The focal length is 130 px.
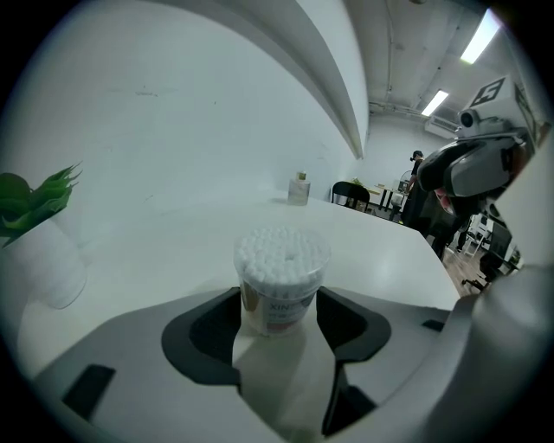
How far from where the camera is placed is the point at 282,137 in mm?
523

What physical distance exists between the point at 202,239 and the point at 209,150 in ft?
0.835

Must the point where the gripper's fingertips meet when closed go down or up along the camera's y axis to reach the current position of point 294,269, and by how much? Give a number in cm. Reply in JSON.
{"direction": "up", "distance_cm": 3.1}

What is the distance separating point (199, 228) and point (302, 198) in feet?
0.965

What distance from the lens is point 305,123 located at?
637mm

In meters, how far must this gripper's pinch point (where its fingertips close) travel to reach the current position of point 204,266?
0.111

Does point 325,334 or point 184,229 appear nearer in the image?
point 325,334

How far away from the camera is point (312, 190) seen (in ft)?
3.246

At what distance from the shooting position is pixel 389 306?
107mm

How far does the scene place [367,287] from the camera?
14.4 cm

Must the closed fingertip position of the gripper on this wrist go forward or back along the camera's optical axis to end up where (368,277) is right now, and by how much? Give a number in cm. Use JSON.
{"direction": "forward", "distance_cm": 5.0}

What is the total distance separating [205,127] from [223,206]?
0.217 m

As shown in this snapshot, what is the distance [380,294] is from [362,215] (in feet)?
1.046

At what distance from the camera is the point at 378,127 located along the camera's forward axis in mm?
2865

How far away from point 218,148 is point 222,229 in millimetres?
249

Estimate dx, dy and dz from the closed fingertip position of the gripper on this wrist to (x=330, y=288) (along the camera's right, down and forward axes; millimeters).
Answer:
(55, 27, 33)

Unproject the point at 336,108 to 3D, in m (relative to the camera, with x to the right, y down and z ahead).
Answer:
(0.537, -1.059, 0.926)

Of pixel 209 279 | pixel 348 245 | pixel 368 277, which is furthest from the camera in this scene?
pixel 348 245

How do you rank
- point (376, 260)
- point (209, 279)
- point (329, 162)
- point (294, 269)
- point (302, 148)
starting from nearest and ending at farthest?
point (294, 269), point (209, 279), point (376, 260), point (302, 148), point (329, 162)

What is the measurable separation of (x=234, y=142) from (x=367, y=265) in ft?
1.495

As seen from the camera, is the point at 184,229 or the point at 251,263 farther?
the point at 184,229

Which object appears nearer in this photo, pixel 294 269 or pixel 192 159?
pixel 294 269

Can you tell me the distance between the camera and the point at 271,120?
438mm

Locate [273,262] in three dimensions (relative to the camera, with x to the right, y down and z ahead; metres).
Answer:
(-0.003, 0.020, 0.064)

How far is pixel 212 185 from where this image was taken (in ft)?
1.138

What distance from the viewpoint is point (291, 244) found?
0.240 feet

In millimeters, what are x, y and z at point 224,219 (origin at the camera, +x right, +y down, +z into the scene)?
(-115, -7, 268)
